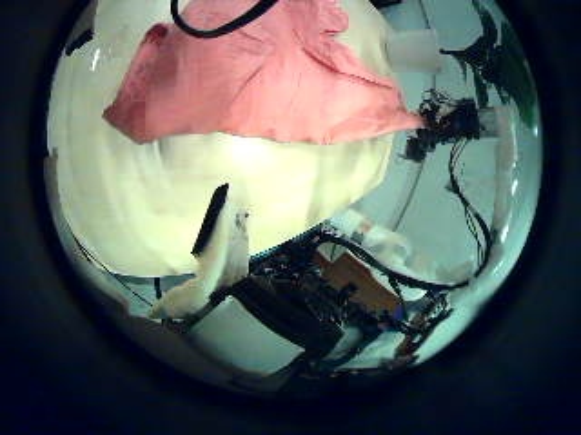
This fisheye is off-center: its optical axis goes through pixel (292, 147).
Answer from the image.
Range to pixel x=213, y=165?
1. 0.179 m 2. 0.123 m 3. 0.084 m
1. 0.179 m

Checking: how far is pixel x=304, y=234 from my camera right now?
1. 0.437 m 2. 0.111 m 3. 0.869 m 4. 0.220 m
1. 0.437 m

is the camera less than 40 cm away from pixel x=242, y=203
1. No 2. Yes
2. Yes

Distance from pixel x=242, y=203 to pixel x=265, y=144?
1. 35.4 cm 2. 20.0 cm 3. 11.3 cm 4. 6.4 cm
3. 11.3 cm

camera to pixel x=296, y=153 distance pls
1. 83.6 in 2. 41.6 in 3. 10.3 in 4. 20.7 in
3. 10.3 in

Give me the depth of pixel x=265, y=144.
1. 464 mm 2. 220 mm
2. 220 mm

